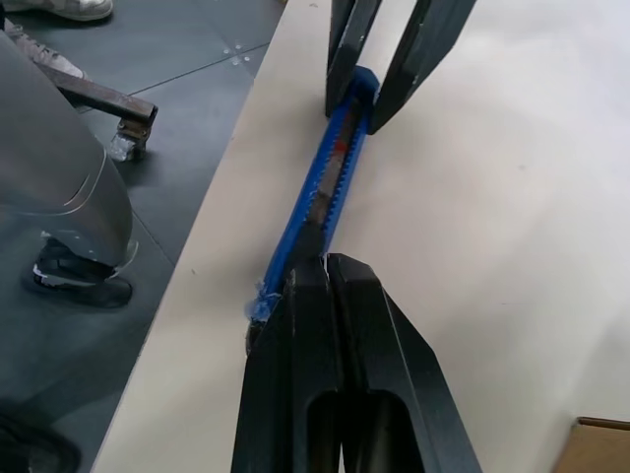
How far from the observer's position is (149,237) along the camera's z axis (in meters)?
0.79

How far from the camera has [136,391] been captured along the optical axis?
106mm

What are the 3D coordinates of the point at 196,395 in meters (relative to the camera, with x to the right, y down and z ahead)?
(-0.032, 0.046, 0.110)

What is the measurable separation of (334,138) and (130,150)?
0.78 meters

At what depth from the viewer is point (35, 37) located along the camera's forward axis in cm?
85.1

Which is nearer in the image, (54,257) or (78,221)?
(78,221)

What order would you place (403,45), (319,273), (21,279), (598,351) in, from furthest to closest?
(21,279) > (598,351) > (403,45) > (319,273)

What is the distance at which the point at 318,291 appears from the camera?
75mm

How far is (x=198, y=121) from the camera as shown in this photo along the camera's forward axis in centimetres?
90.3

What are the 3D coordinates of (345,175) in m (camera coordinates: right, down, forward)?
(0.013, -0.020, 0.132)

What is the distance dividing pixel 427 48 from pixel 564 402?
0.460 feet

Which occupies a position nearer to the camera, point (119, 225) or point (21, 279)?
point (119, 225)

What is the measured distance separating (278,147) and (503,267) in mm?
103

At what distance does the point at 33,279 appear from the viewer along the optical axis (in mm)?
715

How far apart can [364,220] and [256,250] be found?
4.2 cm

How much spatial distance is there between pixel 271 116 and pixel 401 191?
0.06m

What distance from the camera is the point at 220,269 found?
0.12m

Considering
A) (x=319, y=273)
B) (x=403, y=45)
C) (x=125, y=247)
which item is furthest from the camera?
(x=125, y=247)

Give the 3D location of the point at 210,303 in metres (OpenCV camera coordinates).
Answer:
(-0.030, 0.021, 0.119)

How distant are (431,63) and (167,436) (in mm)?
131

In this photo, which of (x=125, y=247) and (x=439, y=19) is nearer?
(x=439, y=19)

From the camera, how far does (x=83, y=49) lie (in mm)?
871

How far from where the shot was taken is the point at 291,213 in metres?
0.12
